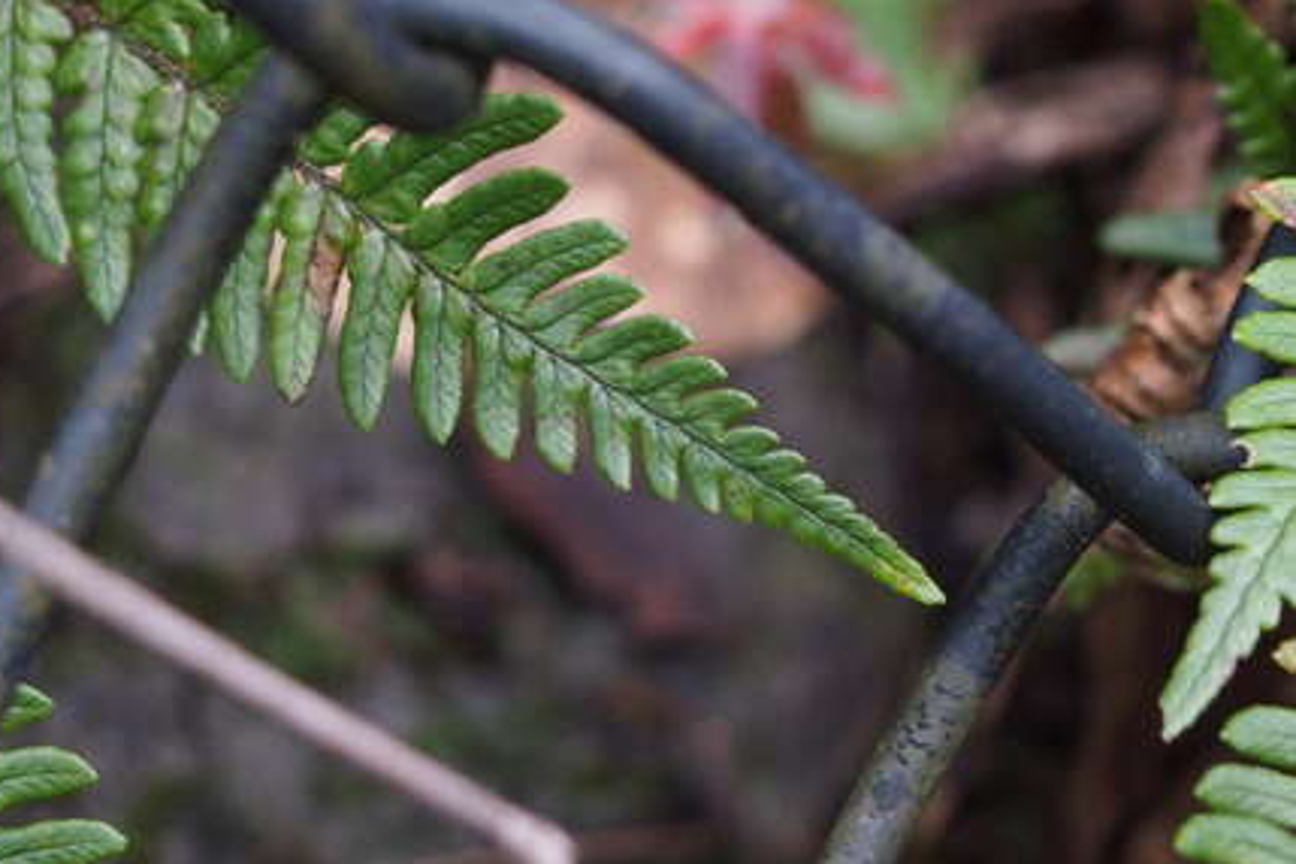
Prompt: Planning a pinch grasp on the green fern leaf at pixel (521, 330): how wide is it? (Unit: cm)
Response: 2.0 cm

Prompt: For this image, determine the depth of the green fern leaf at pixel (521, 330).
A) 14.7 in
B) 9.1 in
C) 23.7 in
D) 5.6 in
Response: D)

